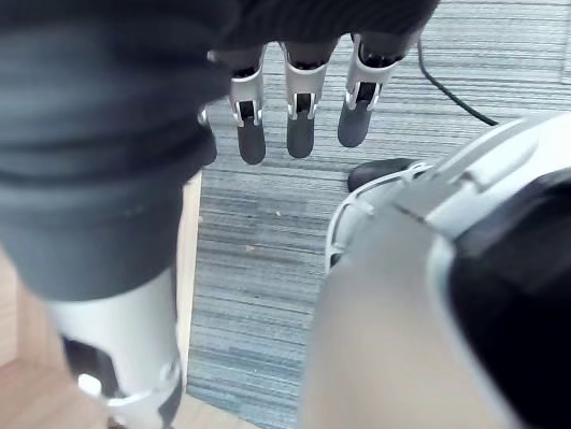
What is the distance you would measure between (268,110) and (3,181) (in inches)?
23.04

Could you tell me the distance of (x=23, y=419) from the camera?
453 millimetres

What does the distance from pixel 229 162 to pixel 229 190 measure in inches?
2.09

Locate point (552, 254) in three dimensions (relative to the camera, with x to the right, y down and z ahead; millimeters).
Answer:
(85, 13, 112)

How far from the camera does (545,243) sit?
0.115m

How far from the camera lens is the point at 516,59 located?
544mm

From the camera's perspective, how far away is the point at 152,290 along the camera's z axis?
65 millimetres

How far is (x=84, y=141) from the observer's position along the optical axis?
4.4 cm

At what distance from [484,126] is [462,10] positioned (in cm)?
18.5

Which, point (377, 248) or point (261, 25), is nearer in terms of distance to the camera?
point (261, 25)

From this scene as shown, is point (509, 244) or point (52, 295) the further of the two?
point (509, 244)

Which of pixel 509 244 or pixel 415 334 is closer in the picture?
pixel 415 334

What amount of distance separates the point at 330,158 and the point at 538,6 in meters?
0.377

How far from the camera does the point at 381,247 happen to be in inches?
5.24

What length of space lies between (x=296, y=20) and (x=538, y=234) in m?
0.107

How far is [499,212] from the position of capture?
0.422ft

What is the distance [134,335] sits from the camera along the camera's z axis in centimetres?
6.4

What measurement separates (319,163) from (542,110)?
343 mm

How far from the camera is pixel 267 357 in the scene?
63.1 centimetres

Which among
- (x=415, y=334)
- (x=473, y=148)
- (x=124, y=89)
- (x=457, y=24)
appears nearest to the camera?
(x=124, y=89)

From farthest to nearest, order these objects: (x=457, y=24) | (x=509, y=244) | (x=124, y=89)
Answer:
1. (x=457, y=24)
2. (x=509, y=244)
3. (x=124, y=89)

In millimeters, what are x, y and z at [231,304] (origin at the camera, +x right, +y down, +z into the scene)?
(-108, 180, 634)

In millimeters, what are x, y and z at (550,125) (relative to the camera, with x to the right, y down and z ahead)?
(101, -34, 136)
